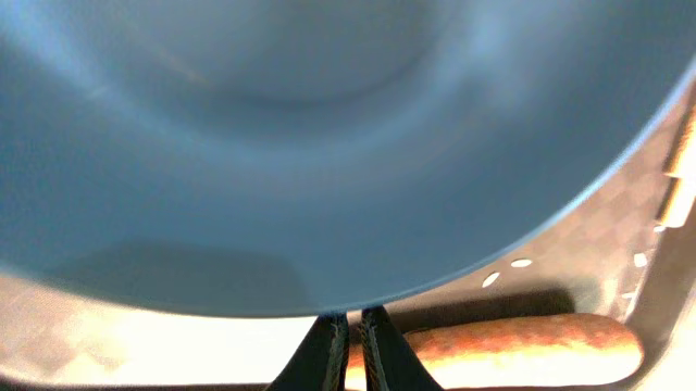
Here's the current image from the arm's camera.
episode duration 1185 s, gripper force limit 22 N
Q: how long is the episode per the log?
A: The episode duration is 1185 s.
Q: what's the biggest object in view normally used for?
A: It's normally used for holding food.
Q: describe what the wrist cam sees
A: A blue-grey bowl fills most of the view, very close to the camera. Below it is a long orange-brown item with a rounded end, on a brownish textured surface with small pale bits scattered around. Two dark pointed gripper tips show at the bottom edge.
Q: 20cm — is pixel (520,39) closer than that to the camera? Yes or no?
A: yes
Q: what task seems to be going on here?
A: It looks like the gripper is working around a bowl, maybe to move it or something near it, but the exact task isn't clear.
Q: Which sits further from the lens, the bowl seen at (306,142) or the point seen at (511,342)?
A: the point seen at (511,342)
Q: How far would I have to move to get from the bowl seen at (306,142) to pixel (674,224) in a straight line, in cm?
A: 17.1cm
